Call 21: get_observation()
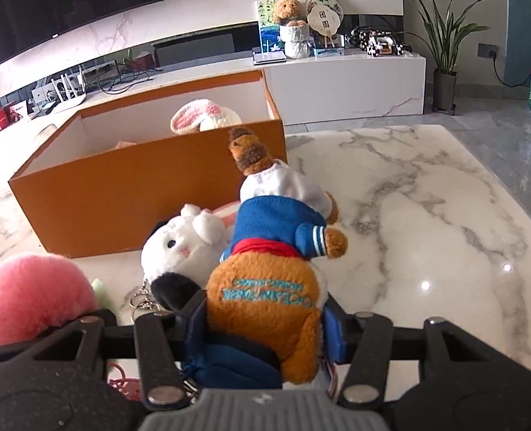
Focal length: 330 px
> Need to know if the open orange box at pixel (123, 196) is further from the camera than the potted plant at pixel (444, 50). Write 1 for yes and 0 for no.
0
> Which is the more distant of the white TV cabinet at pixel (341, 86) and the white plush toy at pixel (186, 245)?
The white TV cabinet
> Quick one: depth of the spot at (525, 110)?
155 cm
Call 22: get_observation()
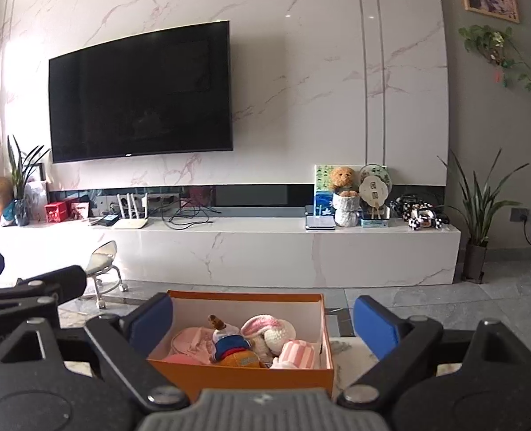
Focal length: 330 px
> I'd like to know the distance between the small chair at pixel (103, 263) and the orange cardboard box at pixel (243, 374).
141 cm
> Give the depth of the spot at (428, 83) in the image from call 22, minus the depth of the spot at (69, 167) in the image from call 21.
132 cm
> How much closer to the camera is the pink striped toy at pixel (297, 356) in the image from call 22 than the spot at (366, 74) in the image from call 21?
95 cm
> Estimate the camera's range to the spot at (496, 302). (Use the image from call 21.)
23 cm
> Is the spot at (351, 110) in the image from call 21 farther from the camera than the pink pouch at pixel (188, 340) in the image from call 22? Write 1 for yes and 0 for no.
1
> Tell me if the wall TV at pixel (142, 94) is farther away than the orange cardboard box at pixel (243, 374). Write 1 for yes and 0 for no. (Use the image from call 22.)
1
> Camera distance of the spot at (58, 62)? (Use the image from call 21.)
147 cm
